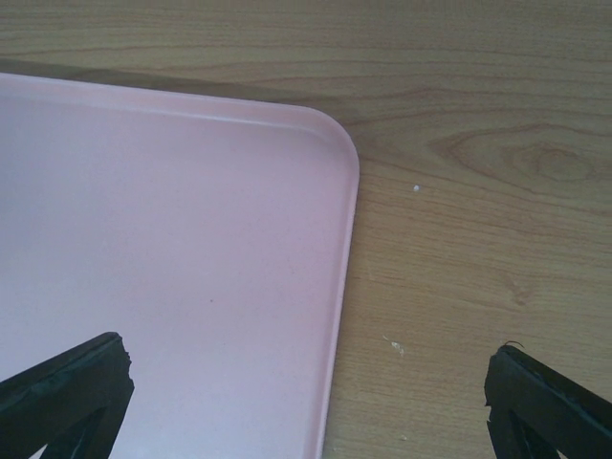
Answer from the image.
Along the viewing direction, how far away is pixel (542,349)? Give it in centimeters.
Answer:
19.2 cm.
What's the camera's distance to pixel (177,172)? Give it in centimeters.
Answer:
20.9 cm.
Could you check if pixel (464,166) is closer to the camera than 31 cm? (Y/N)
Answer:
Y.
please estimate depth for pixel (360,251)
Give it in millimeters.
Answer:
202 mm.
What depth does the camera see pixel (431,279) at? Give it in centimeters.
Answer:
19.8 cm.
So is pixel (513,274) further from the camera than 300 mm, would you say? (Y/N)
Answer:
N.
